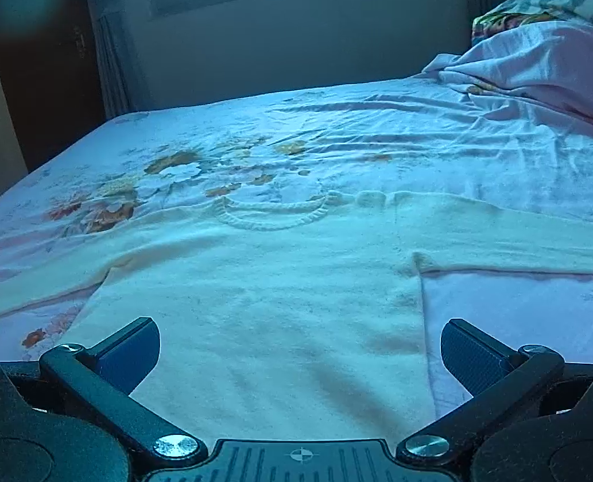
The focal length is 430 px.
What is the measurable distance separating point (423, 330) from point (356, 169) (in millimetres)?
386

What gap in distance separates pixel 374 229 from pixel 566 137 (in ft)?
1.503

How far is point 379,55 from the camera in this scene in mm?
1908

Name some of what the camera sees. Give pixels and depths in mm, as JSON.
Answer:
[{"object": "dark wardrobe", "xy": [33, 12], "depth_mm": 1992}, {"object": "bunched quilt", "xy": [577, 74], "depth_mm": 683}]

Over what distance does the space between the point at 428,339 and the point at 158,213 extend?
467mm

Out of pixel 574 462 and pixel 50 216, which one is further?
pixel 50 216

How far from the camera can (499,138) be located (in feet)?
2.316

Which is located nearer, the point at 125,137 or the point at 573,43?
the point at 573,43

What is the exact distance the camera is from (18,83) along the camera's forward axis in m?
2.268

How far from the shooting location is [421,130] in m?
0.811

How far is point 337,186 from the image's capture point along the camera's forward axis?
2.126 ft

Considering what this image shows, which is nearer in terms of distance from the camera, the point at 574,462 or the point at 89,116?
the point at 574,462

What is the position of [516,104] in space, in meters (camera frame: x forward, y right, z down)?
(0.798, 0.471, -0.286)

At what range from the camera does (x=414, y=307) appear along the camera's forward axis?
391 millimetres

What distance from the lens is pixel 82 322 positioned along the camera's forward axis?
0.444 m

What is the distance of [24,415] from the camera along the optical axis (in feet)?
0.188

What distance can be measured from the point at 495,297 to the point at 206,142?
0.786 metres

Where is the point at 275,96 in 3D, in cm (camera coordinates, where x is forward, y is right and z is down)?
(134.9, -6.9, -47.2)
